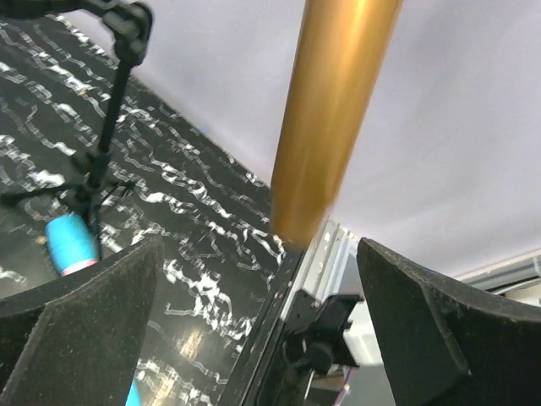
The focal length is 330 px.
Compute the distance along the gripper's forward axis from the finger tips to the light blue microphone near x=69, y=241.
12.7 centimetres
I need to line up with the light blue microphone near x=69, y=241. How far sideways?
22.1 centimetres left
